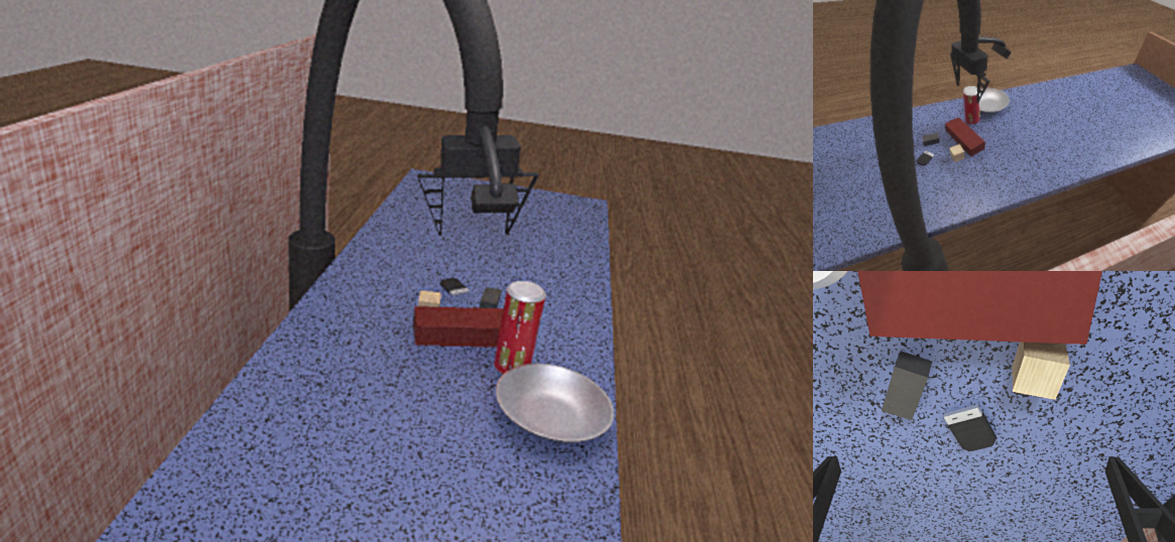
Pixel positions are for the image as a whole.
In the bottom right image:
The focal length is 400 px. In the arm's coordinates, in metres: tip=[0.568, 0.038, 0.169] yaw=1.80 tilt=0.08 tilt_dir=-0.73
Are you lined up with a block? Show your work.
Block: pixel (979, 289)
Where the gripper would land: (989, 279)
Error right in the image ≈ -0.006 m
Error up in the image ≈ -0.007 m
Image right, in the arm's axes = (cos(yaw), sin(yaw)) = (cos(1.80), sin(1.80)) = (-0.227, 0.974)
Image up, in the arm's axes = (-sin(yaw), cos(yaw)) = (-0.974, -0.227)
Move = error right × image right + error up × image up = -0.006 × (-0.227, 0.974) + (-0.007) × (-0.974, -0.227) = (0.008, -0.004) m
Goal = tip + move = (0.568, 0.038) + (0.008, -0.004) = (0.576, 0.034) m
Length of the move = √(0.008² + (-0.004)²) = 0.009 m
Lined up (within 0.02 m)? 0.009 < 0.02, so yes
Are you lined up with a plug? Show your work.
Plug: pixel (970, 428)
Where the gripper would land: (989, 279)
Error right in the image ≈ -0.015 m
Error up in the image ≈ -0.156 m
Image right, in the arm's axes = (cos(yaw), sin(yaw)) = (cos(1.80), sin(1.80)) = (-0.227, 0.974)
Image up, in the arm's axes = (-sin(yaw), cos(yaw)) = (-0.974, -0.227)
Move = error right × image right + error up × image up = -0.015 × (-0.227, 0.974) + (-0.156) × (-0.974, -0.227) = (0.155, 0.021) m
Goal = tip + move = (0.568, 0.038) + (0.155, 0.021) = (0.723, 0.059) m
Length of the move = √(0.155² + 0.021²) = 0.156 m
Lined up (within 0.02 m)? 0.156 ≥ 0.02, so no
